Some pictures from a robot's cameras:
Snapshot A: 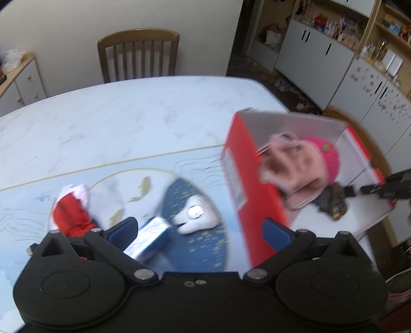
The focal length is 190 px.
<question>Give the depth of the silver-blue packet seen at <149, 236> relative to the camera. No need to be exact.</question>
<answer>19 centimeters</answer>
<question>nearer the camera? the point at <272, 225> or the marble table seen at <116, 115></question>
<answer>The point at <272, 225></answer>
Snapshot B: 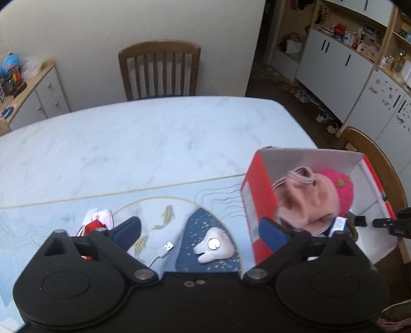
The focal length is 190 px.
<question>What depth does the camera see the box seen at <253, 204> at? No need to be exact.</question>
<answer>28 centimeters</answer>
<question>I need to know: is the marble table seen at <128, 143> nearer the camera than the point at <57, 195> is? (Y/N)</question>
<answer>N</answer>
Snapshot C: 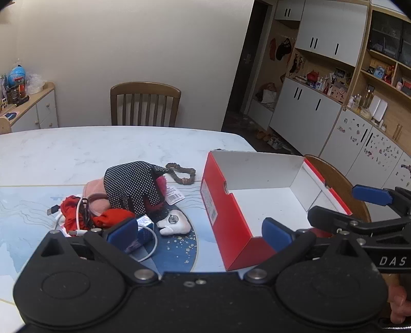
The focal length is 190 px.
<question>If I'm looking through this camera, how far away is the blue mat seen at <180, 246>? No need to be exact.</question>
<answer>31 centimeters</answer>
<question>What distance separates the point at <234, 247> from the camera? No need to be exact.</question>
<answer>27 centimeters</answer>
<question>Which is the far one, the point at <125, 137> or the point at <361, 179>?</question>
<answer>The point at <361, 179></answer>
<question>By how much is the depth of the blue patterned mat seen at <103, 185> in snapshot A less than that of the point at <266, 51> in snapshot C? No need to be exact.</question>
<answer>209 centimeters</answer>
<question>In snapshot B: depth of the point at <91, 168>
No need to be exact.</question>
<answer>35 centimeters</answer>
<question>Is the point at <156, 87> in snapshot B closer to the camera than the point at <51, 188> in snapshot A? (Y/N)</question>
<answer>N</answer>
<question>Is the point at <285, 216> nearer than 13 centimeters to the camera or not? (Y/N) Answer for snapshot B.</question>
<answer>N</answer>
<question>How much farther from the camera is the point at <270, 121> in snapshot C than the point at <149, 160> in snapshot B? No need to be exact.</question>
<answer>212 centimeters</answer>
